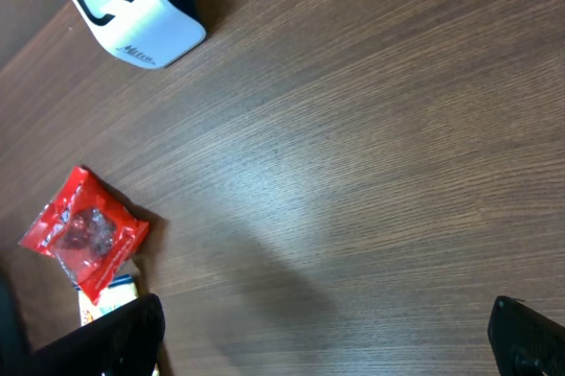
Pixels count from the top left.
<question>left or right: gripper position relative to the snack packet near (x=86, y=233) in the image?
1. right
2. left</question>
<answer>1.</answer>
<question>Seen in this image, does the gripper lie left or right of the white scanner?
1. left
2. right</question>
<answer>2.</answer>
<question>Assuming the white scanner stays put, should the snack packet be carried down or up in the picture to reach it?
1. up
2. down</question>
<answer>1.</answer>
